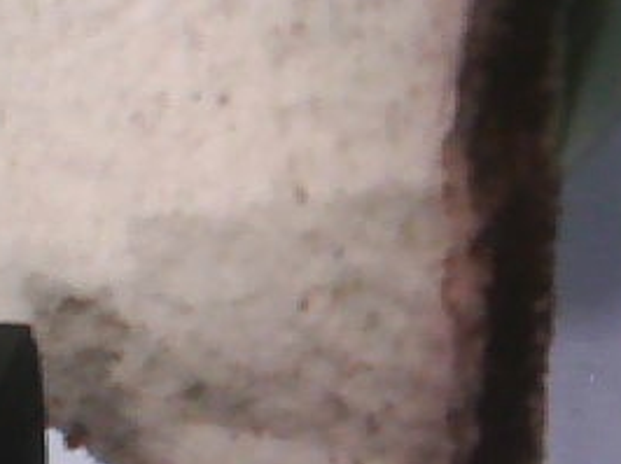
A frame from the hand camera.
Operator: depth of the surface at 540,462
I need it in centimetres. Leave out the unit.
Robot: 11.4
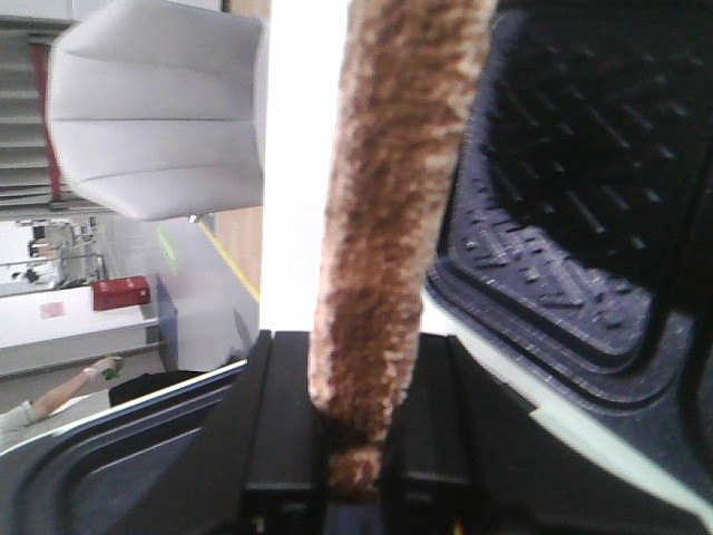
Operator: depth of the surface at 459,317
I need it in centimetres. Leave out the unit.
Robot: 21.8
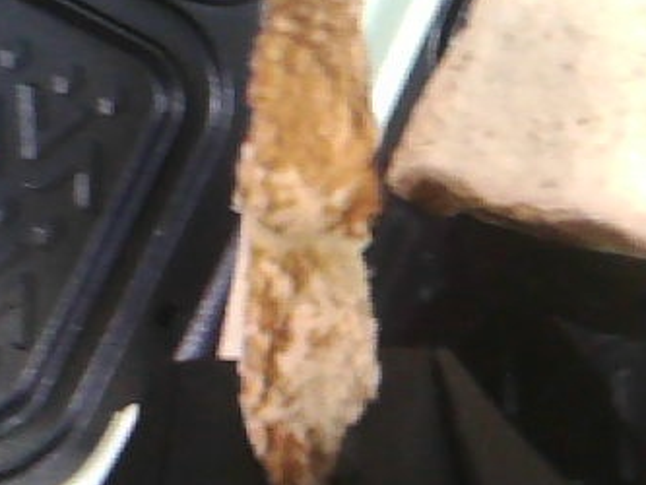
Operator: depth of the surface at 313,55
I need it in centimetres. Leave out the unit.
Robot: 11.5
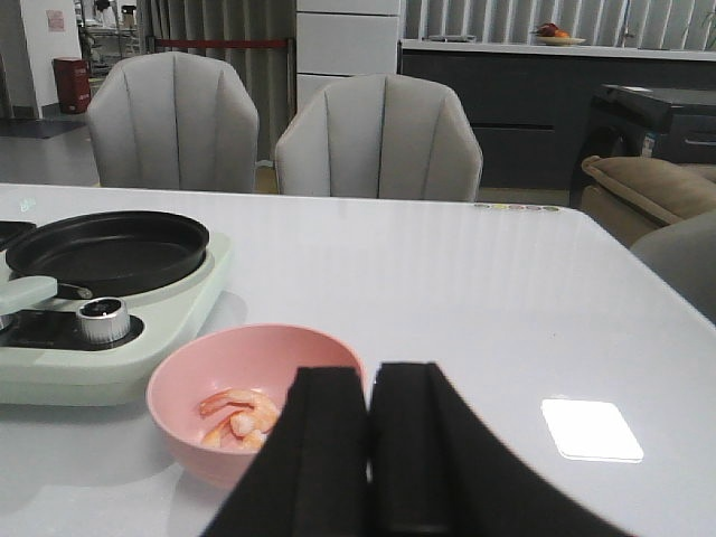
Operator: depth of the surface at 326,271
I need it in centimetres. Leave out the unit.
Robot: 64.0
